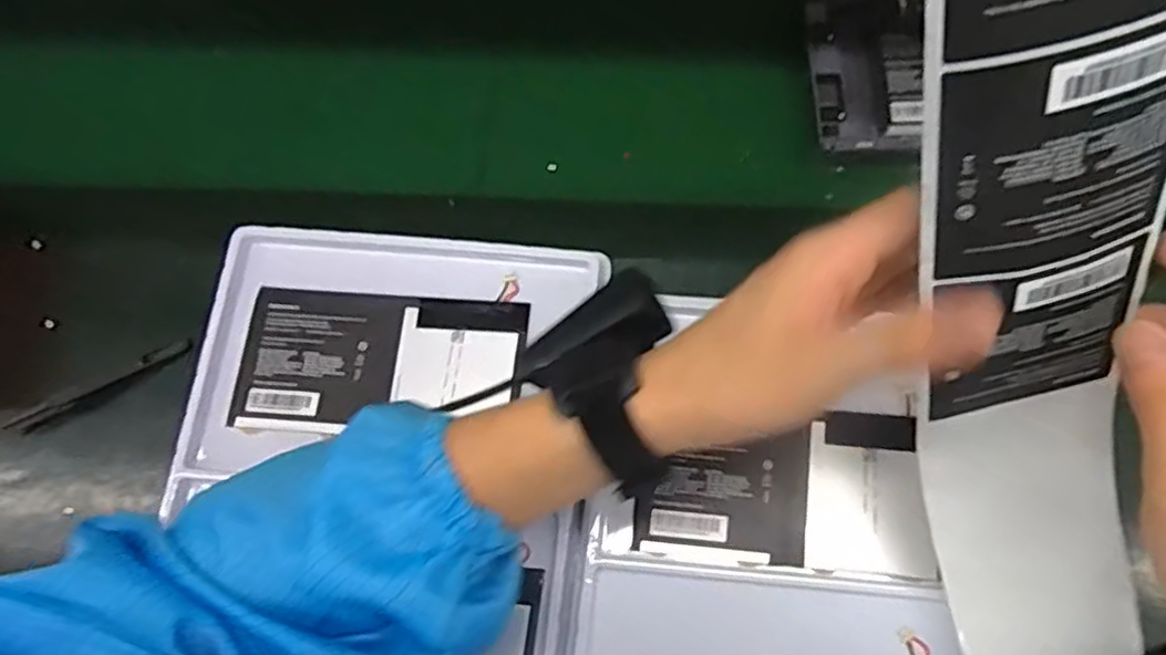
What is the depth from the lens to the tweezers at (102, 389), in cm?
43.9
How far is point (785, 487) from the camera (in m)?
0.397
